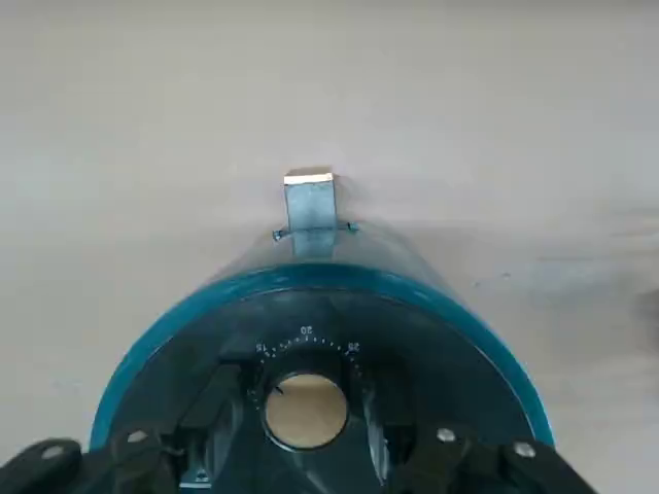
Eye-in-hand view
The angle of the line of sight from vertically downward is 7 degrees.
